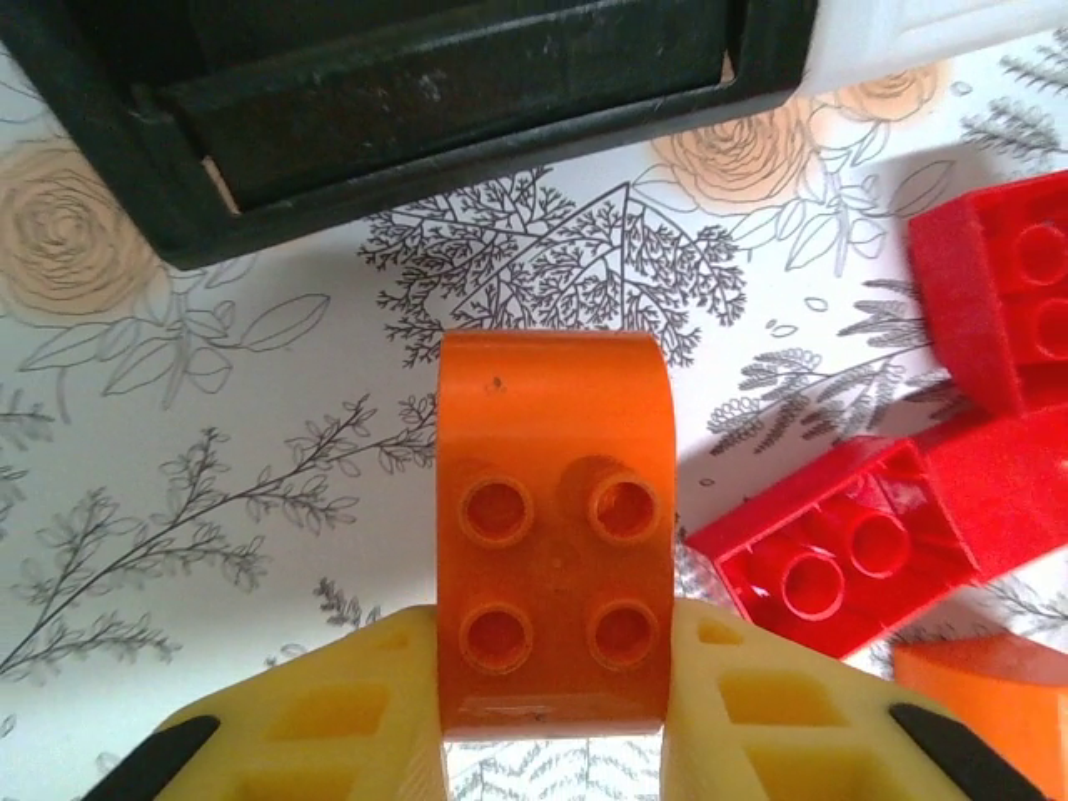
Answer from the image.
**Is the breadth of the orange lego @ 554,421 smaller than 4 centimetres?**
yes

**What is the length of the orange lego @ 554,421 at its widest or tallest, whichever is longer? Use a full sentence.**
At full length, the orange lego @ 554,421 measures close to 5.2 centimetres.

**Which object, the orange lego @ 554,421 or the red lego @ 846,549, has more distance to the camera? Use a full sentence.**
Between the red lego @ 846,549 and the orange lego @ 554,421, the one that lies farther from the camera is the red lego.

